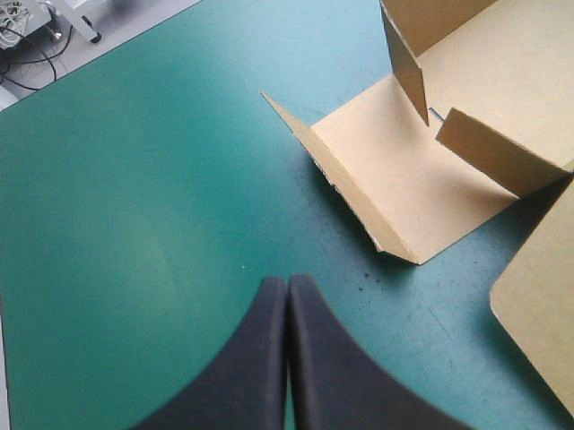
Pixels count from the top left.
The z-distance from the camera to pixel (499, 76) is 0.42 metres.
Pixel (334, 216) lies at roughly 0.42 metres from the camera.
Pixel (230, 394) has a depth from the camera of 0.07 metres.
